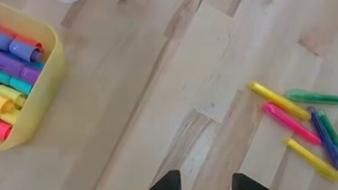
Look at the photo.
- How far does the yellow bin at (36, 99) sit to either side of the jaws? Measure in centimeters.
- Left: 15.1 centimeters
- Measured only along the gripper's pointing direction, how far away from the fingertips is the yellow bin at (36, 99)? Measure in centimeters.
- 16.2 centimeters
